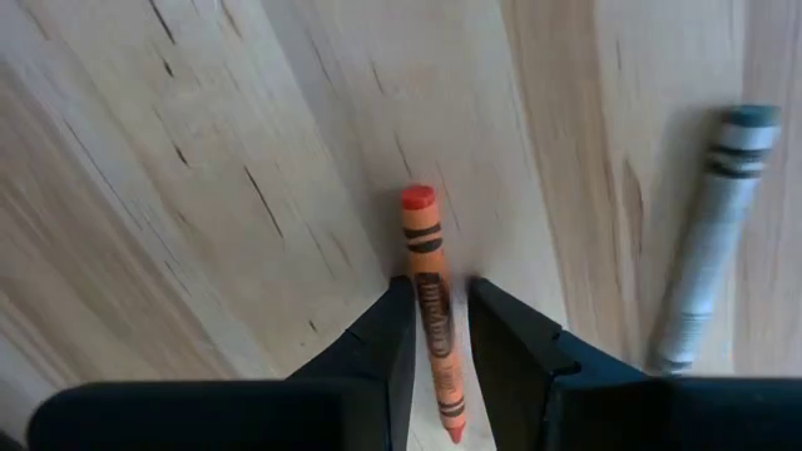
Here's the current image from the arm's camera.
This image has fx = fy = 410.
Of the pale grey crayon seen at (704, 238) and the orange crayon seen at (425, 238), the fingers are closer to the orange crayon.
